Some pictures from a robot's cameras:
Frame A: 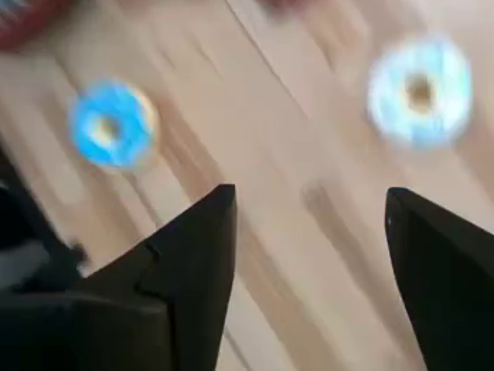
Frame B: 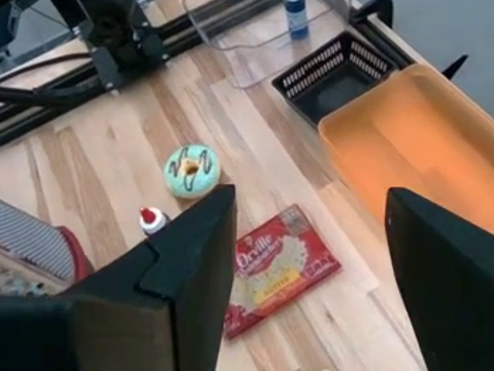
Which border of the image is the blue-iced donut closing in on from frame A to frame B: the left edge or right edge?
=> Left edge
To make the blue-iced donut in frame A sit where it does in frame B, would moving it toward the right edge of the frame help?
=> No
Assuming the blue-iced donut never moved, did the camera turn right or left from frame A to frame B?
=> Right
